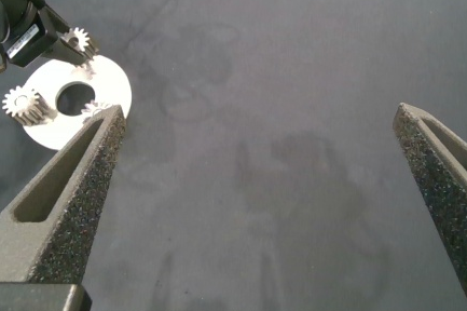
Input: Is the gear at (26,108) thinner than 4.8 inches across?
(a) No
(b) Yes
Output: b
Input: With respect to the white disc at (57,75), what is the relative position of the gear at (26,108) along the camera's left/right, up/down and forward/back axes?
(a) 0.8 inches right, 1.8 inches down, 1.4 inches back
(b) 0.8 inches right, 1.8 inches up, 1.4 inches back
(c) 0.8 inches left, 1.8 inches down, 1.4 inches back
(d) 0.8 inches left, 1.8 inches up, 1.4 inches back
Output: c
